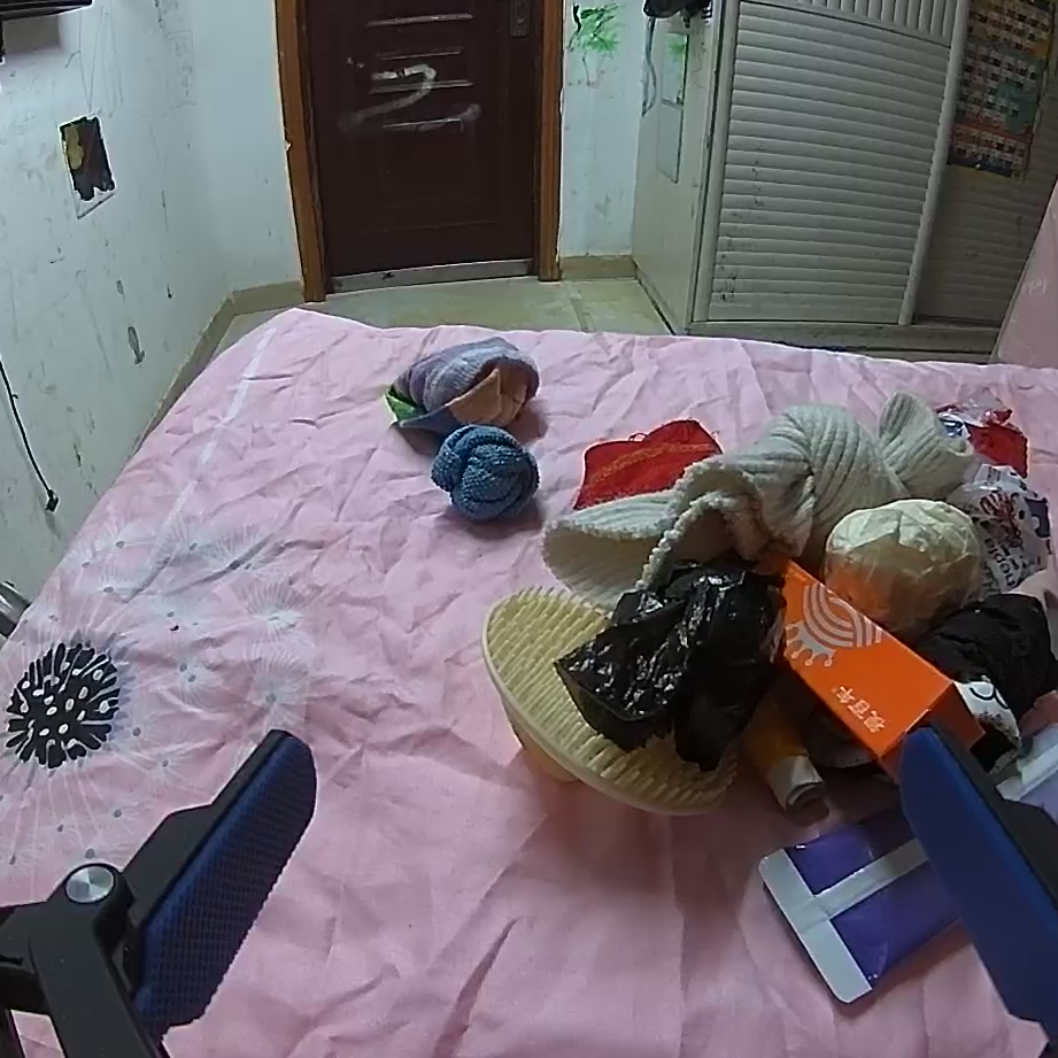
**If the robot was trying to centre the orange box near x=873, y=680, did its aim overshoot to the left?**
yes

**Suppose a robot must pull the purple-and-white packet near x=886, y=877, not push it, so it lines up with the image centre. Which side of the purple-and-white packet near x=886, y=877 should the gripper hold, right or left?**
left

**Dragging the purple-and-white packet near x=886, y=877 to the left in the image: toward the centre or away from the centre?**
toward the centre

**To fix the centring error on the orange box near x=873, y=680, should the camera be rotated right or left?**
right

